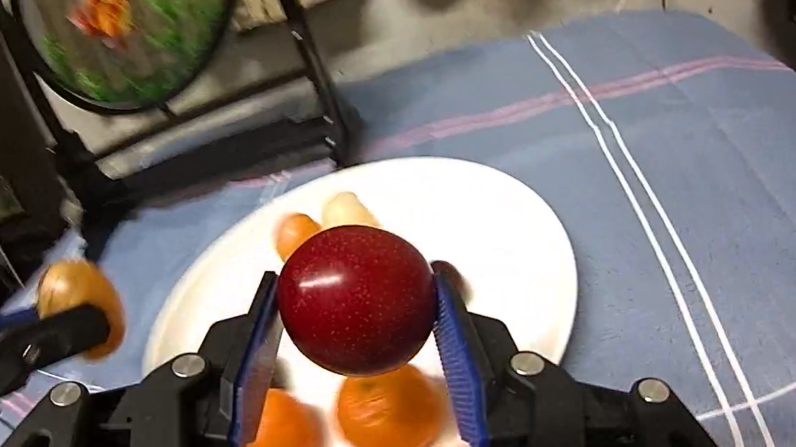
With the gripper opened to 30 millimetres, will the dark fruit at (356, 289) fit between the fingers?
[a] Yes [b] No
[b] No
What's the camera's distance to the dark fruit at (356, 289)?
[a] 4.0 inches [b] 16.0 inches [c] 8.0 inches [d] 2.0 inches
[a] 4.0 inches
